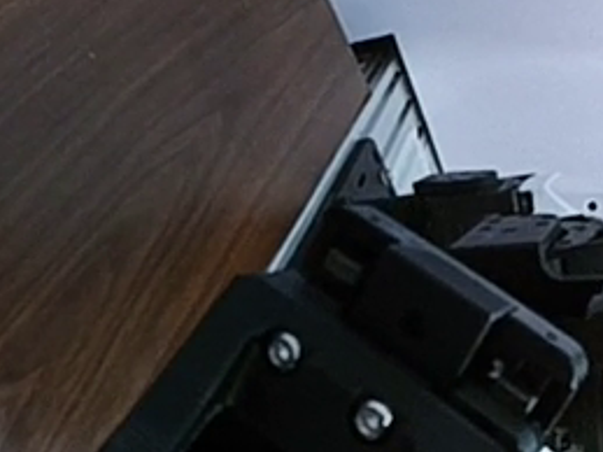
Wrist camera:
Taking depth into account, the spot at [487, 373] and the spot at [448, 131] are 581 mm apart.
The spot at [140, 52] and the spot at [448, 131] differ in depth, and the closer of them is the spot at [140, 52].
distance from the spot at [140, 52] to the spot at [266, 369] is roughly 298 mm
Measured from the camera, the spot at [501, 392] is 146 mm away.
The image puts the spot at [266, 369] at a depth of 141 mm.
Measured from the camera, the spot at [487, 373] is 148 mm away.
